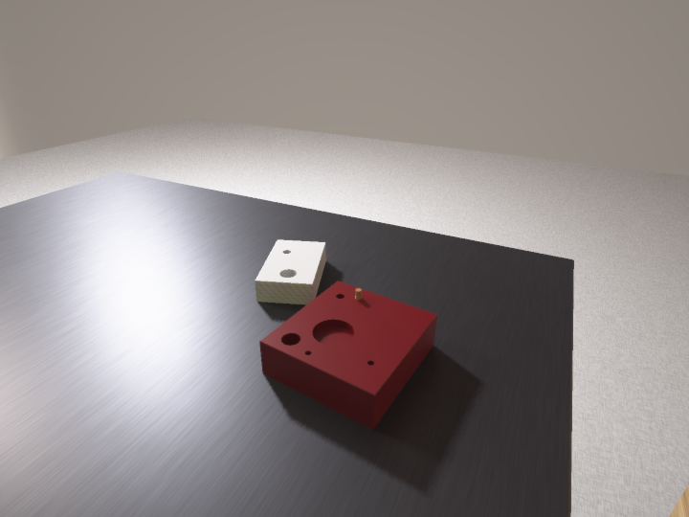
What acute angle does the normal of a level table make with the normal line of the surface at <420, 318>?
around 0°

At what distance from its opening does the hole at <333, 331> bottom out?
around 0.7 centimeters

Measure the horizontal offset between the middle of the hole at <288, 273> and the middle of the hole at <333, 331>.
around 12.0 centimeters

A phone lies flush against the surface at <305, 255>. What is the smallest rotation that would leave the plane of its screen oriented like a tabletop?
around 0°

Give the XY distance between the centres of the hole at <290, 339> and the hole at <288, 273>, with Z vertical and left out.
around 12.0 centimeters

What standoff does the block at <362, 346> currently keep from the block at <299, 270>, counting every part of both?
around 2.4 centimeters

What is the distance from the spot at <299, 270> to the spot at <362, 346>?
around 14.7 centimeters

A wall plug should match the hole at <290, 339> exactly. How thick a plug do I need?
around 1.6 centimeters

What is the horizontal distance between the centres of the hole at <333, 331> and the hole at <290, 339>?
around 3.5 centimeters

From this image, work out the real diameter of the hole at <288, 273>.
around 1.8 centimeters

